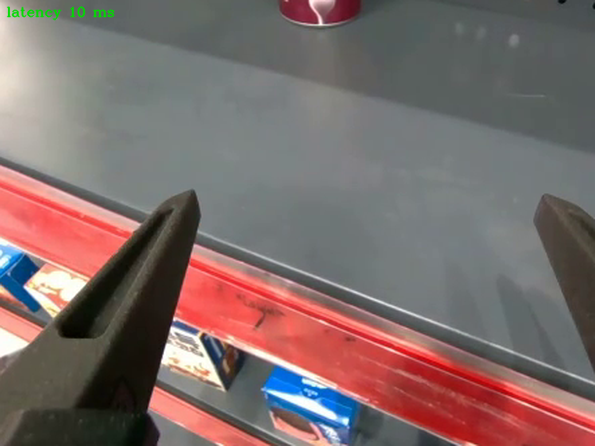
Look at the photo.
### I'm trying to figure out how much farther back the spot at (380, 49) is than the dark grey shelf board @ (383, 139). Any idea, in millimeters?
66 millimetres.

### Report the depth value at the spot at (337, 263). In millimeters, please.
207 millimetres.

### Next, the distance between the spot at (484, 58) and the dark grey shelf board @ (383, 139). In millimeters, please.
123 millimetres.

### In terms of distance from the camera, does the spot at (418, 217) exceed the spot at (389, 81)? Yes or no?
No.

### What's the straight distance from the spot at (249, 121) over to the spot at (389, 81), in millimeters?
102 millimetres.

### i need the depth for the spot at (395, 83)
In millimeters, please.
296 millimetres.

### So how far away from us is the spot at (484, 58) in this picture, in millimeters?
312 millimetres.

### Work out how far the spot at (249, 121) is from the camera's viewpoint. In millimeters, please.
281 millimetres.

